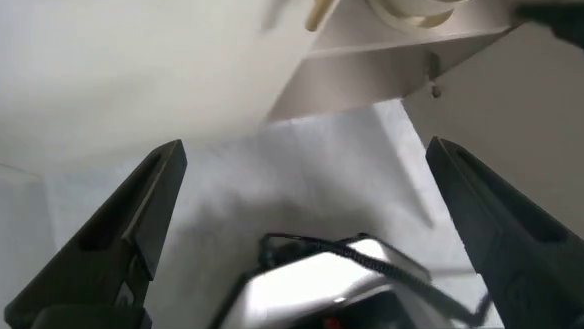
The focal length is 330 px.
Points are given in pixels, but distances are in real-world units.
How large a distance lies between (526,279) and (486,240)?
17 mm

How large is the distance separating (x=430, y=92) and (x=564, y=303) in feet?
2.374

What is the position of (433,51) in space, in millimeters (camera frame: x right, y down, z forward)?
(301, -241, 694)

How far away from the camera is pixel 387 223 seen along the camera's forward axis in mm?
876

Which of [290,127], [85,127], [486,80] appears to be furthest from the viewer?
[290,127]

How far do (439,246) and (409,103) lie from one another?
416 mm

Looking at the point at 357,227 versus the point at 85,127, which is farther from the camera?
the point at 357,227

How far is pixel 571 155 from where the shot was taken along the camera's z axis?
0.508 m

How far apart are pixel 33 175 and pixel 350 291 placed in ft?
1.956

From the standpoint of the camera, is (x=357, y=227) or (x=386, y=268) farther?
(x=357, y=227)

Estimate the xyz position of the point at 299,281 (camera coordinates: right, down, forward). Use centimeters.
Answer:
(1.2, 19.5, 53.9)

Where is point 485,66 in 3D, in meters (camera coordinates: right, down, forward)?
(0.348, -0.177, 0.587)

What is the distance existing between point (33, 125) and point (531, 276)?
490 mm

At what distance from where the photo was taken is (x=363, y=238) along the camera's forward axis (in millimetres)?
589

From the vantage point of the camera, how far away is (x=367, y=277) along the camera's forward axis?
1.849 ft

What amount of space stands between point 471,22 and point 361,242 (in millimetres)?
397

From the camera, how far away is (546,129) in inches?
20.76

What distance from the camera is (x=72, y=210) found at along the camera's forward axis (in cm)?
65.5

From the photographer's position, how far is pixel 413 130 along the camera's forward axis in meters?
0.955

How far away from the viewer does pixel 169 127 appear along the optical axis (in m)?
0.562

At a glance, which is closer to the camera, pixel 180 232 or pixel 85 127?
pixel 85 127

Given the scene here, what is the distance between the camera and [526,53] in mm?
516

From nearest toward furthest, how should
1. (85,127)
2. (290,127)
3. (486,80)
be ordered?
(85,127) < (486,80) < (290,127)
